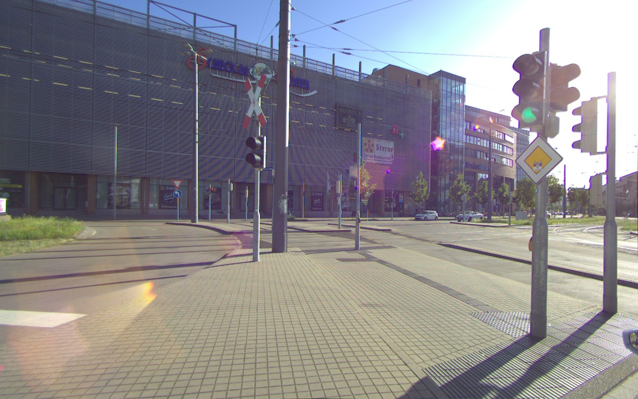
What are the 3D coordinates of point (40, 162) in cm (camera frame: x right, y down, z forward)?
(-2971, -404, 3458)

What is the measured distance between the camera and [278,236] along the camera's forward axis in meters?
9.97

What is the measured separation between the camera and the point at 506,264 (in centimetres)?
906

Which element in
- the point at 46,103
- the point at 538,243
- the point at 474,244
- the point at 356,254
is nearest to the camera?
the point at 356,254

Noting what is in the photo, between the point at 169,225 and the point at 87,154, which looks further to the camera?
the point at 87,154

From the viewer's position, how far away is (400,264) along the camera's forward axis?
8.50m

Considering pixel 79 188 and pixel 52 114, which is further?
pixel 79 188

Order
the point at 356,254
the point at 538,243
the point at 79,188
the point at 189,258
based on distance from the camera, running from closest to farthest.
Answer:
the point at 189,258, the point at 356,254, the point at 538,243, the point at 79,188

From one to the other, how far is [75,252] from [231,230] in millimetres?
8158

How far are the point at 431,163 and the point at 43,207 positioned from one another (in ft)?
218

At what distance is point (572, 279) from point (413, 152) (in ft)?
186

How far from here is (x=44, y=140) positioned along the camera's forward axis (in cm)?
3492

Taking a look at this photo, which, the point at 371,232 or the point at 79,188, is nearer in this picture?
the point at 371,232

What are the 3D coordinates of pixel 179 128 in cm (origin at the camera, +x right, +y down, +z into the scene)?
(-1791, -887, 4138)

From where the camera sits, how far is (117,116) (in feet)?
124

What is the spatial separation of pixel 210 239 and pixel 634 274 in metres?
13.6

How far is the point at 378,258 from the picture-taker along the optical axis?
962 cm

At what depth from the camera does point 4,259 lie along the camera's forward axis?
26.9 ft

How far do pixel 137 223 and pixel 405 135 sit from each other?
51.0 m

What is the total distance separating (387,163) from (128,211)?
1622 inches

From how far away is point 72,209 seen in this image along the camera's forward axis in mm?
37008

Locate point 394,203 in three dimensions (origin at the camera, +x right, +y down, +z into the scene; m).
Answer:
(13.52, 0.32, 60.18)

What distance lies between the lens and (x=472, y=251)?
11549mm
